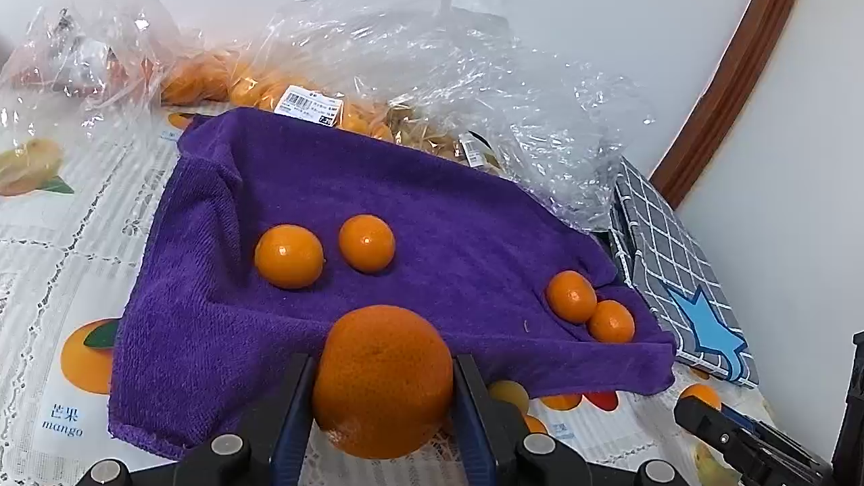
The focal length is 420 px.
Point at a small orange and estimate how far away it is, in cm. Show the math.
Pixel: (288, 255)
Endpoints: (254, 257), (323, 257)
Apparent size = 323 - 254 = 69 px
True size: about 3.4 cm
Distance = focal length * true size / apparent size = 420 * 3.4 / 69 = 20.7 cm
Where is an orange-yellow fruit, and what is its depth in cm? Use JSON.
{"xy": [382, 389], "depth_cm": 9.9}
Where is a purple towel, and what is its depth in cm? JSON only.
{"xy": [205, 334], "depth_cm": 13.7}
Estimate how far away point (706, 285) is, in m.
0.447
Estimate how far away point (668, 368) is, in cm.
26.1
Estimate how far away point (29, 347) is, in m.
0.125
